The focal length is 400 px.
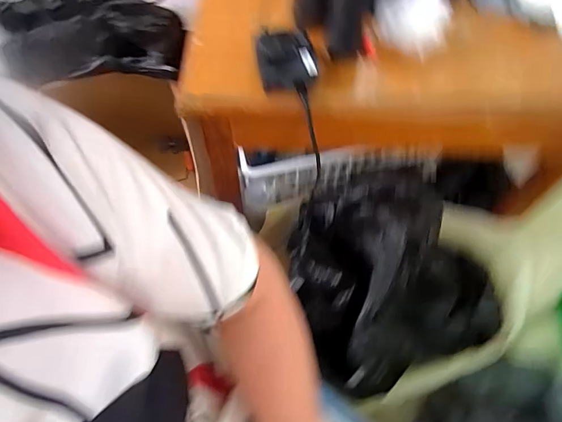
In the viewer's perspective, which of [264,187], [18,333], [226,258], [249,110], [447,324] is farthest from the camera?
[264,187]

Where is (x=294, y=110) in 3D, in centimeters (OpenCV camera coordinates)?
(1.8, -12.6, 50.1)

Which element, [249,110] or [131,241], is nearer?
[131,241]

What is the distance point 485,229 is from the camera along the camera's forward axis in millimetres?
799

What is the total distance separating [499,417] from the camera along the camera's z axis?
0.770 m

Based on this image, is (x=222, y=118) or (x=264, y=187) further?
(x=264, y=187)

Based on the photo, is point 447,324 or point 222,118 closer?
point 222,118

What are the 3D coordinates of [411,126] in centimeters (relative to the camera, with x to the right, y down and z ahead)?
(17.7, -11.5, 54.0)

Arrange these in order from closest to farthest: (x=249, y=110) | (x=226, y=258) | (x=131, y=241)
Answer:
1. (x=131, y=241)
2. (x=226, y=258)
3. (x=249, y=110)

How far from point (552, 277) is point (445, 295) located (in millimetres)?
363

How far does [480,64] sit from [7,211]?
21.81 inches

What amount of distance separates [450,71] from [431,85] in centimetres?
3.1

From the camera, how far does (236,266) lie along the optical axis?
0.310 meters

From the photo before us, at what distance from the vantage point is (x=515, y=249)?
978mm

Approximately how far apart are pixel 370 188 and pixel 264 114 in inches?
12.76

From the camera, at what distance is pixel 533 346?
2.795 ft

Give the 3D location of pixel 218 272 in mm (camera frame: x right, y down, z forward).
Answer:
(-47, 46, 296)

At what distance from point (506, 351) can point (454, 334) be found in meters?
0.227

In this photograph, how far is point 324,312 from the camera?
647 millimetres

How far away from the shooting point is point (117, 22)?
1.040 meters

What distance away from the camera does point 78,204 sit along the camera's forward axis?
0.618 ft

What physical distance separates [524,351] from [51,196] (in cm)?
96.8

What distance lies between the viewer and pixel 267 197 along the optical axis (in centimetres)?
83.2
